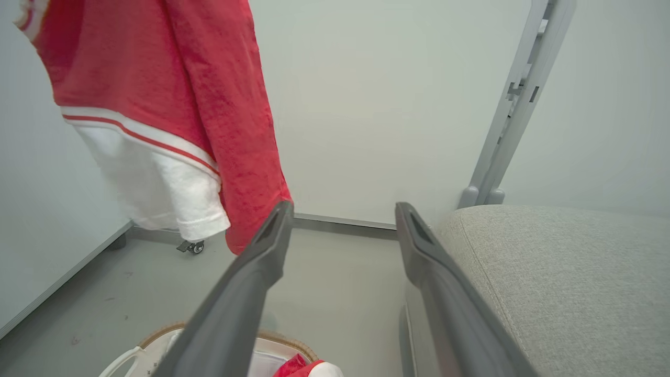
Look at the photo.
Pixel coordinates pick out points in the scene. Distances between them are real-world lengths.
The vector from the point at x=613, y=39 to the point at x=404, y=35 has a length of 42 cm.
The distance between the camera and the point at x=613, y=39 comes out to 48 cm.
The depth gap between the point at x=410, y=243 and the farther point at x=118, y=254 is 63 cm.
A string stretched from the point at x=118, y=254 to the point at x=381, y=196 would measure 78 cm.
